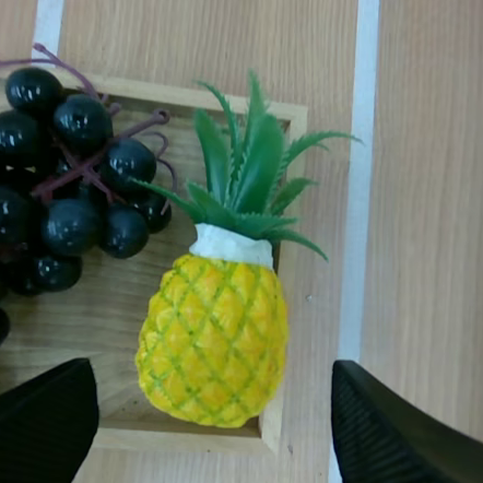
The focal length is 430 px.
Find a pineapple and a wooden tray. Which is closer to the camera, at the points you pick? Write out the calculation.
Pineapple: at (213, 333), depth ≈ 14.3 cm
Wooden tray: at (92, 320), depth ≈ 19.3 cm
Comparison: 14.3 < 19.3
Closer to the camera: pineapple
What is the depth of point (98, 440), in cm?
17.6
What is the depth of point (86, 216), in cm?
15.0
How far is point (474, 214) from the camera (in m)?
0.229
